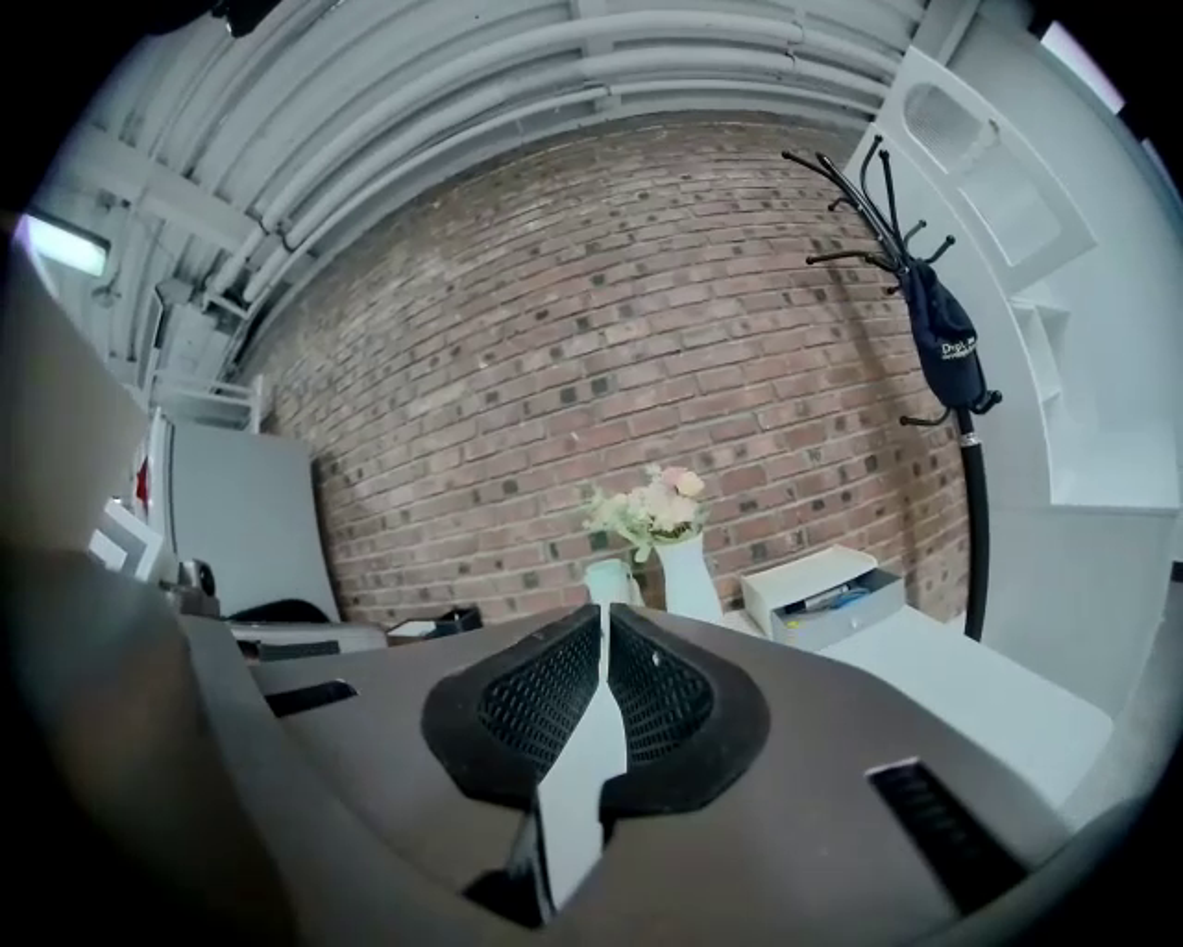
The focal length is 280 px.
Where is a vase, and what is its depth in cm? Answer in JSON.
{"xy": [692, 596], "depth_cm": 40.4}
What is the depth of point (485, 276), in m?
0.71
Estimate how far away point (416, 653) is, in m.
0.06
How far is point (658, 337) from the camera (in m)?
0.63
